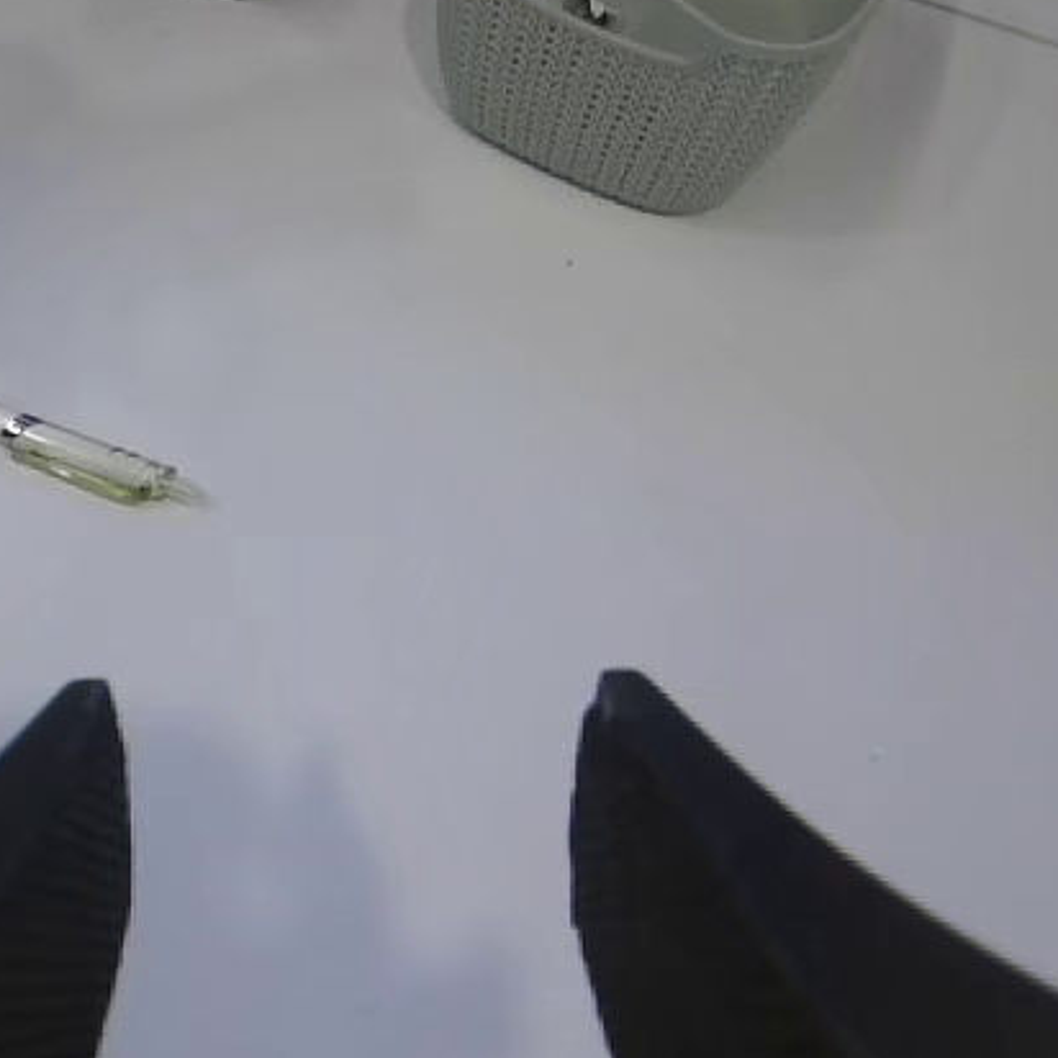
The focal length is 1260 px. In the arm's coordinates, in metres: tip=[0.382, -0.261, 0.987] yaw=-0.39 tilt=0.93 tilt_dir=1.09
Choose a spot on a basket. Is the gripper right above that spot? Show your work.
Basket: pixel (661, 34)
Going straight down, the gripper lands at: (233, 976)
Gap right in the image ~ 0.131 m
Gap up in the image ~ 0.283 m
Image right, in the arm's axes = (cos(yaw), sin(yaw)) = (cos(-0.39), sin(-0.39)) = (0.925, -0.380)
Image up, in the arm's axes = (-sin(yaw), cos(yaw)) = (0.380, 0.925)
Move = gap right * image right + gap up * image up = 0.131 * (0.925, -0.380) + 0.283 * (0.380, 0.925) = (0.229, 0.212) m
Target = tip + move = (0.382, -0.261) + (0.229, 0.212) = (0.611, -0.049) m
Length of the move = sqrt(0.229**2 + 0.212**2) = 0.312 m
Lined up (within 0.02 m)? 0.312 >= 0.02, so no
